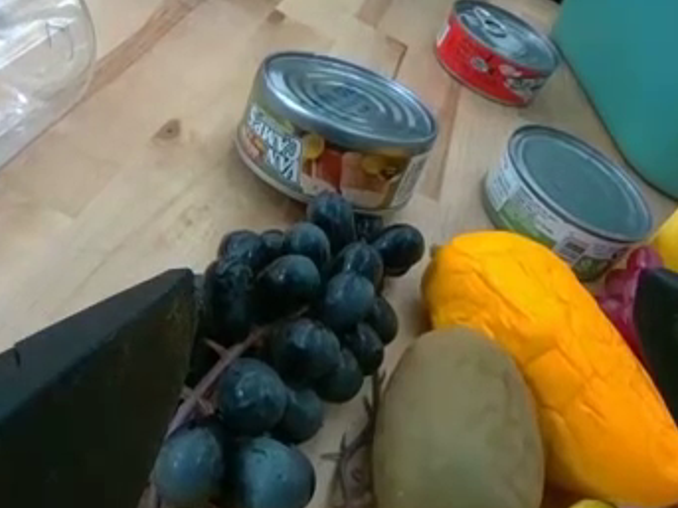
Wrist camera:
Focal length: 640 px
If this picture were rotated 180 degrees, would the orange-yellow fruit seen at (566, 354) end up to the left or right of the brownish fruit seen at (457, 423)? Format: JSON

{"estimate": "left"}

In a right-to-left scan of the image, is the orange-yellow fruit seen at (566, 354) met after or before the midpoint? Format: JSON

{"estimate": "before"}

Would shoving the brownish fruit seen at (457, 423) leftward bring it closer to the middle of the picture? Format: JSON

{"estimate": "yes"}

